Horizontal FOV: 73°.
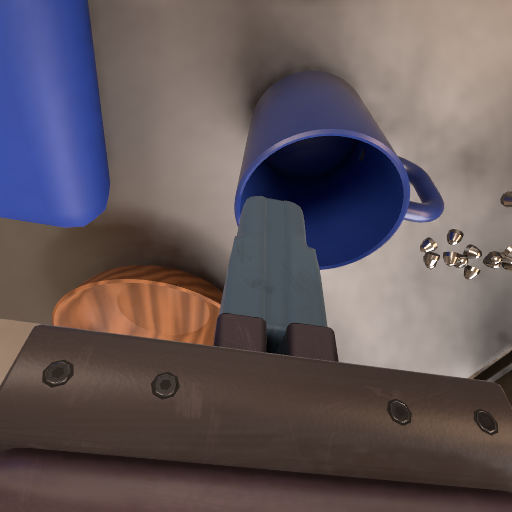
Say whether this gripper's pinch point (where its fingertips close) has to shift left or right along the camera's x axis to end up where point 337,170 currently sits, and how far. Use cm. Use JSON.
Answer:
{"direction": "right", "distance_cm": 5.8}

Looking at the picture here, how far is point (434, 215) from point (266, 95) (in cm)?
12.3

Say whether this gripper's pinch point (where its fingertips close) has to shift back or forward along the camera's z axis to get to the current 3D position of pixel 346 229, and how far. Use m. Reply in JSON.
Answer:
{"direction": "forward", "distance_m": 0.087}

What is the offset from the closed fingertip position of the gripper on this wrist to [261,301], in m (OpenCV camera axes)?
(-0.002, 0.018, -0.047)

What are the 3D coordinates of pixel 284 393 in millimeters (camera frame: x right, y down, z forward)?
(5, 25, 63)

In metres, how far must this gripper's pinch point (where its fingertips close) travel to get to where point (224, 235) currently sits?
0.190

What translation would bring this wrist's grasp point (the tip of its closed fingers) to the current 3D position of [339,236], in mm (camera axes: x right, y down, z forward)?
(49, -6, 86)

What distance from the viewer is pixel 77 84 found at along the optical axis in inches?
7.35

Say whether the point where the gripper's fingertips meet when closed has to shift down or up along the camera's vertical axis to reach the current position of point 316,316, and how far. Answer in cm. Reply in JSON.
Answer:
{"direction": "down", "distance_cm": 2.1}

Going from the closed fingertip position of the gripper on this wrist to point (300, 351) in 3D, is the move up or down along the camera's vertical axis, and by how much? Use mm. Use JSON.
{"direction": "down", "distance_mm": 28}

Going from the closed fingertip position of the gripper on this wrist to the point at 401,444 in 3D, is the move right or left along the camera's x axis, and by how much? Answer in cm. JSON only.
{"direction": "right", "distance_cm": 2.2}

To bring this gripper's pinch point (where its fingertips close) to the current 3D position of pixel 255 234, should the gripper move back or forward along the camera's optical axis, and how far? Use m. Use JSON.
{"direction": "back", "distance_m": 0.029}

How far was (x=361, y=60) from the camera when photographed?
21.3 centimetres

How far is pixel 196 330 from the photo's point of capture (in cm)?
41.7

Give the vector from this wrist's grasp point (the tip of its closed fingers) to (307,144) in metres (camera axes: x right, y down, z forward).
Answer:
(0.034, -0.073, 0.116)

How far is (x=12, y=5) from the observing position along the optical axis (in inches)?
5.95

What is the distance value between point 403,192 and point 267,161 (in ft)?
0.381

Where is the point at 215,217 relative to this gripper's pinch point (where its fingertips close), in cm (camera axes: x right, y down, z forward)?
(-3.9, -2.7, 17.2)

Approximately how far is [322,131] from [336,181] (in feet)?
0.357

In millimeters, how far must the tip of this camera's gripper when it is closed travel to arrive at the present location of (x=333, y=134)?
57
